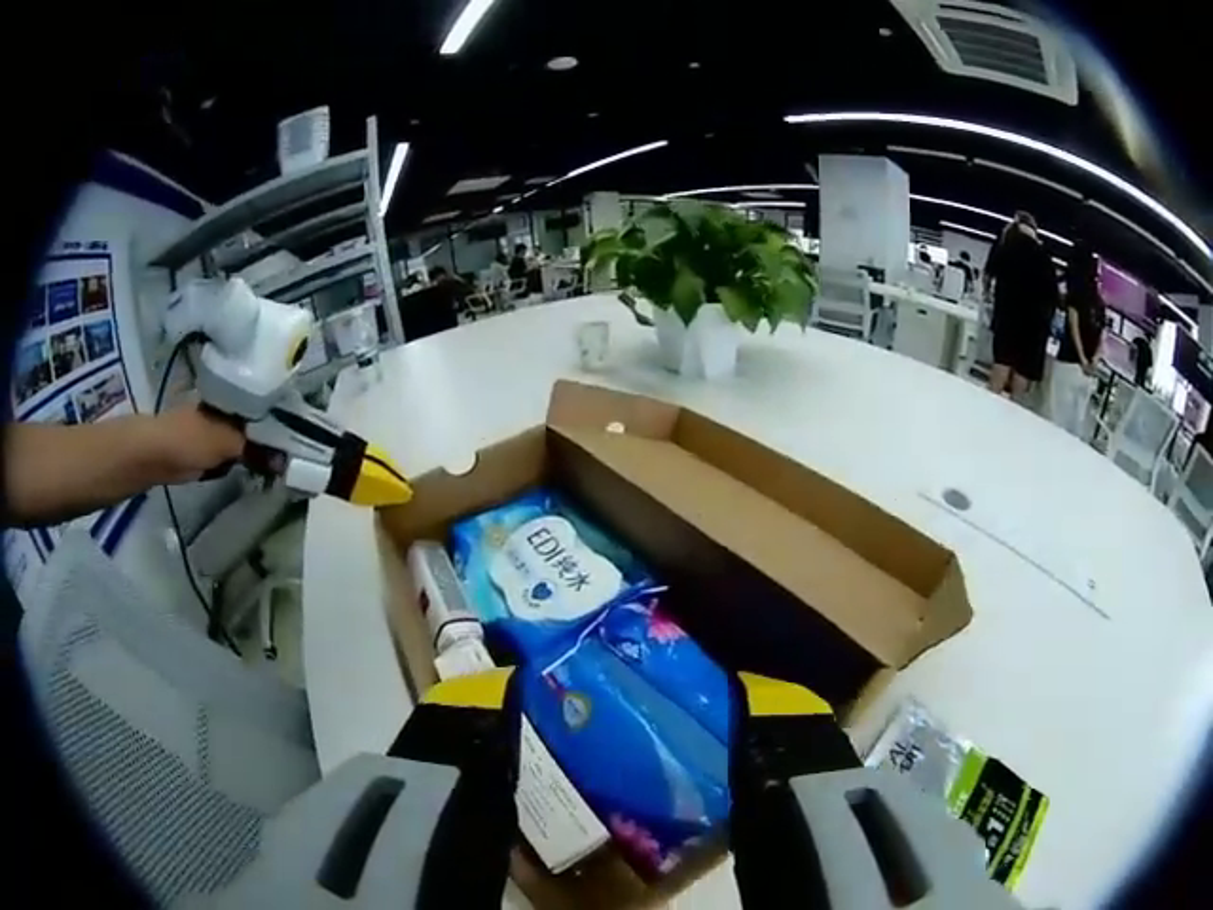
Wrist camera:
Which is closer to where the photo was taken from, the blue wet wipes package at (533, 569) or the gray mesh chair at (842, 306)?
the blue wet wipes package
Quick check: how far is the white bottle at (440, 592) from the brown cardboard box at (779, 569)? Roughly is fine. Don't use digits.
two hundred six millimetres
